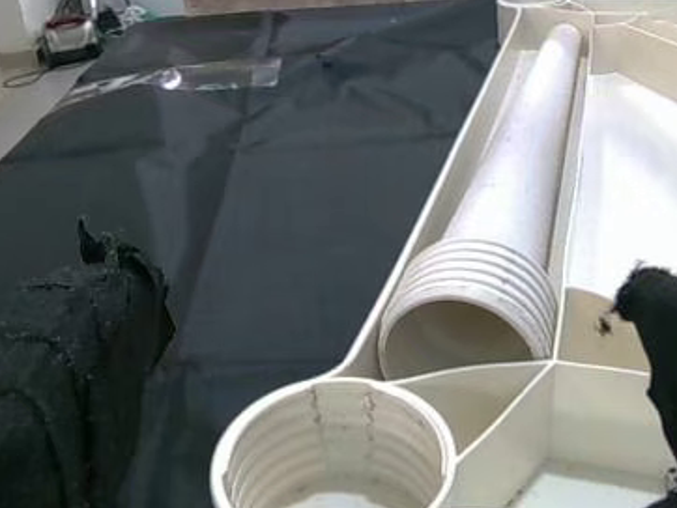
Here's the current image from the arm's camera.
Which is closer: the point at 320,198, the empty corner socket at 331,464?
A: the empty corner socket at 331,464
B: the point at 320,198
=> A
I'd like to know the distance between the empty corner socket at 331,464 and the point at 318,411.
=> 0.6 inches
Find the depth of the point at 238,497.
A: 32.7 inches
B: 3.2 inches
C: 15.0 inches
D: 6.9 inches
=> D
Which is closer to where the photo was taken from, the point at 601,116 or the point at 425,327?
A: the point at 425,327
B: the point at 601,116
=> A
I want to know how far the point at 561,477 is from the point at 603,467.
=> 0.4 inches
So how far is the point at 238,497 from the point at 425,327?
A: 1.6 inches
B: 2.9 inches
=> B
